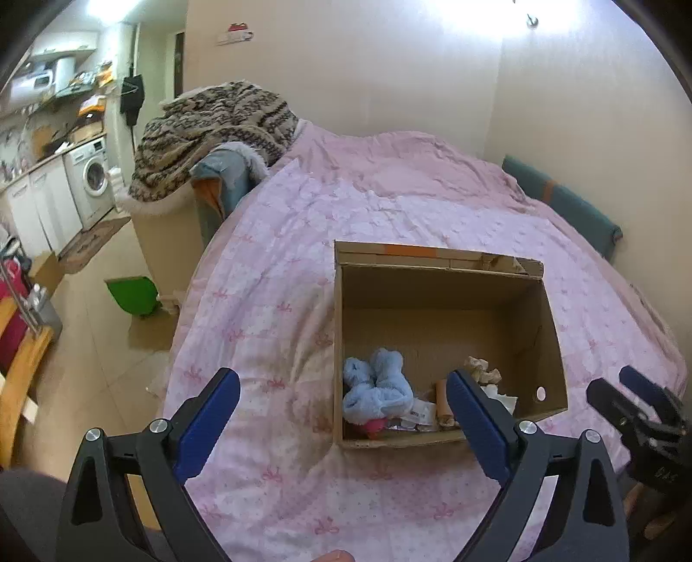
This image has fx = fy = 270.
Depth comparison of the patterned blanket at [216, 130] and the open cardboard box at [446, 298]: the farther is the patterned blanket.
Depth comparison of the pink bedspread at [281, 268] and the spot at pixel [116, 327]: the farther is the spot at pixel [116, 327].
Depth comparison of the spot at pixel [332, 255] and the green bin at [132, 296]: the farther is the green bin at [132, 296].
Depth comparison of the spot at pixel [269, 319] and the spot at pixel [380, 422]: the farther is the spot at pixel [269, 319].
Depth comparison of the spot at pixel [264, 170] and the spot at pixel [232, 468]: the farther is the spot at pixel [264, 170].
